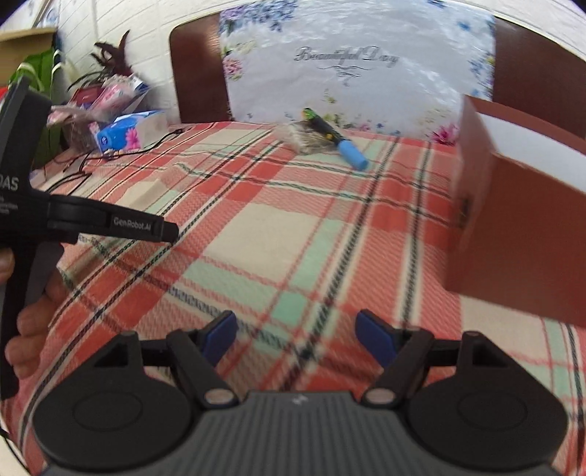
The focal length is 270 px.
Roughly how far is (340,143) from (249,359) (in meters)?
0.258

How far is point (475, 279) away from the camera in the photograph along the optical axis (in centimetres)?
15.3

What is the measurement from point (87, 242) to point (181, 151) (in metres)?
0.221

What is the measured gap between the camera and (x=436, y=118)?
352 mm

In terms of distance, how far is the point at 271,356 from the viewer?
0.472ft

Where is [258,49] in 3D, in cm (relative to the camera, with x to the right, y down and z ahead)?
(-7.3, -36.1, 38.1)

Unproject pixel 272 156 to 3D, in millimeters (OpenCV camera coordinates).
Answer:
(-35, -123, 333)

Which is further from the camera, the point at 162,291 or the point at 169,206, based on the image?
the point at 169,206

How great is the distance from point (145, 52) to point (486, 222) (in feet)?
2.575

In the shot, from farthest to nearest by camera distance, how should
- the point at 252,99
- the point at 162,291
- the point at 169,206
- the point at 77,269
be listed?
1. the point at 252,99
2. the point at 169,206
3. the point at 77,269
4. the point at 162,291

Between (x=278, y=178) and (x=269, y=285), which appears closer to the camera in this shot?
(x=269, y=285)

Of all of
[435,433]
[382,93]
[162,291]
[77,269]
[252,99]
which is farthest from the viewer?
[252,99]

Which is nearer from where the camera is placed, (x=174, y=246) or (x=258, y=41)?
(x=174, y=246)

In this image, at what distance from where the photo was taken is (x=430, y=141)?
1.249ft

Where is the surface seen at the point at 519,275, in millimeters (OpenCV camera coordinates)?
(140, 14, 132)

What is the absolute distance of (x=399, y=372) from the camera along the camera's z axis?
0.216ft

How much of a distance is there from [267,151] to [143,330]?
27.2 cm

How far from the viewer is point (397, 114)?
1.234 feet

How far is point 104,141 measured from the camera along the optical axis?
0.423m

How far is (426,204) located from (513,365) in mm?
206

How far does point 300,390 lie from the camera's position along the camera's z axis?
128 mm

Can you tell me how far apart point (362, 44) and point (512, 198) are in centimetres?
36.3

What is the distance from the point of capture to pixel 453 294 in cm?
16.8
